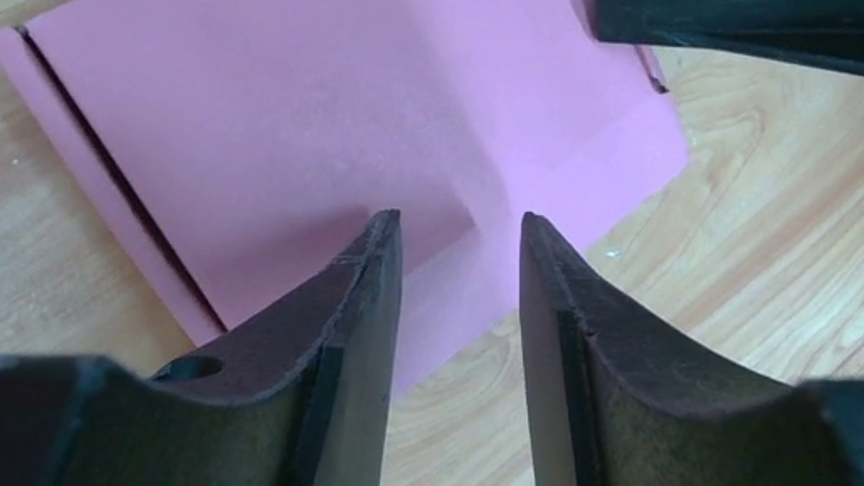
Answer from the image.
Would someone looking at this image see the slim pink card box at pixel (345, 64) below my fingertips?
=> No.
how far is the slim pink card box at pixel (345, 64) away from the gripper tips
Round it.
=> The slim pink card box at pixel (345, 64) sits 0.04 meters from the gripper's fingertips.
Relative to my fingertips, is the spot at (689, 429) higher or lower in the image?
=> In the image, the spot at (689, 429) appears lower than the fingertips.
